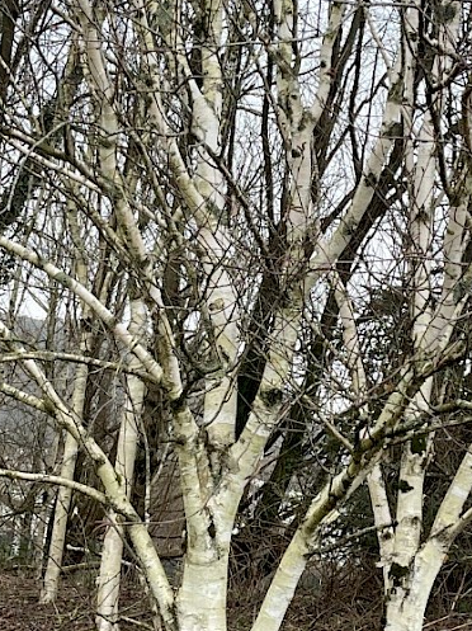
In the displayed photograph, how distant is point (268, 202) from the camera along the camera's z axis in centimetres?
570

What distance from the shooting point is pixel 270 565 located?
9.77 meters

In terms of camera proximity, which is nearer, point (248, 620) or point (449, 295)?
point (449, 295)

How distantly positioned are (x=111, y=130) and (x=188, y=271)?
2.46 feet

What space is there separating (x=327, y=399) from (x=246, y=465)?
56cm

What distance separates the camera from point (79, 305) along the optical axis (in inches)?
434

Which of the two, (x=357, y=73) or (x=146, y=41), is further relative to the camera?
(x=357, y=73)

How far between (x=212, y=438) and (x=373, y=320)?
1.09 meters

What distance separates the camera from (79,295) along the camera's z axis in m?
4.90

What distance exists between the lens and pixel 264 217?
5.54 metres

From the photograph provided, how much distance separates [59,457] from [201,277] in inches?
251

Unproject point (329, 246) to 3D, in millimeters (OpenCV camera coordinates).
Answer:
(447, -328, 5291)

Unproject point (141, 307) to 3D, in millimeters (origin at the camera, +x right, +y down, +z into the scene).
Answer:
(-487, -40, 5734)

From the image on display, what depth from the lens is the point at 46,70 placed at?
796 cm

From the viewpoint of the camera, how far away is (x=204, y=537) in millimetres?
5028

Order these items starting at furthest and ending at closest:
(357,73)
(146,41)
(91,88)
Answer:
(357,73), (91,88), (146,41)

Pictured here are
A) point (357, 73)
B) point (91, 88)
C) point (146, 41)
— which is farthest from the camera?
point (357, 73)

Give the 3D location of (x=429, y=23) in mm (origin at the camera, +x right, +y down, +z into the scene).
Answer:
(952, -1435, 5402)

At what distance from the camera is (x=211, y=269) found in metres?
4.91

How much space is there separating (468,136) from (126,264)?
161 cm

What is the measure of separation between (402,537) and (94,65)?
9.38ft

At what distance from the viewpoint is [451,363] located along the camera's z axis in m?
4.51

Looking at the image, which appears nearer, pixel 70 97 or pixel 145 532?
pixel 145 532
